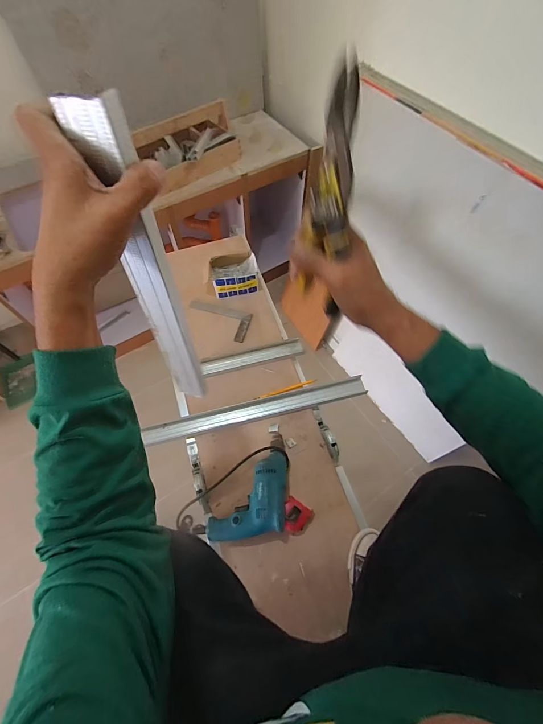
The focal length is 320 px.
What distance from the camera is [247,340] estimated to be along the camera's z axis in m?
0.91

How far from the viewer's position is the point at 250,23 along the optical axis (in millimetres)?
1451

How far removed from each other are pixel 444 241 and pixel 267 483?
1117mm

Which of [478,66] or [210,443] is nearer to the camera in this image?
[210,443]

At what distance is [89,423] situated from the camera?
0.939 feet

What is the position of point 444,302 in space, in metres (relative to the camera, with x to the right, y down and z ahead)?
(0.720, -0.247, 1.319)

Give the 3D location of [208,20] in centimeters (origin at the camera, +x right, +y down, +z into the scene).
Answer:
(-27.5, -148.1, 137.8)

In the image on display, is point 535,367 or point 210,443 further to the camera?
point 535,367

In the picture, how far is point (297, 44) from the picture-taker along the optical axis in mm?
1508

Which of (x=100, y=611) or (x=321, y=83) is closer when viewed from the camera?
(x=100, y=611)

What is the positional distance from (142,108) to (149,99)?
5.5 centimetres

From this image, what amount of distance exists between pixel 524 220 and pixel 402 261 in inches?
21.56

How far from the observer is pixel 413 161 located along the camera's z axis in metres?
1.28

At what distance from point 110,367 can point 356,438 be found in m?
1.61

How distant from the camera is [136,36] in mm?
1298

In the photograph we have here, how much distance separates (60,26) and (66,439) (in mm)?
1657

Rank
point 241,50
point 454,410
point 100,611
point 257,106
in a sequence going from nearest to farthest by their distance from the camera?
point 100,611
point 454,410
point 241,50
point 257,106

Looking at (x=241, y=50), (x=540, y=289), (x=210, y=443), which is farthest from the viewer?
(x=241, y=50)

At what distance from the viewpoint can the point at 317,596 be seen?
63.7 cm

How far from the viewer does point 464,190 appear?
3.503 feet

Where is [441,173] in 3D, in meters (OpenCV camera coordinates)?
(0.621, -0.688, 1.161)

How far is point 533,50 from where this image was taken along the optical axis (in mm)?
1060

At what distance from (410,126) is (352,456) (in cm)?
152.3
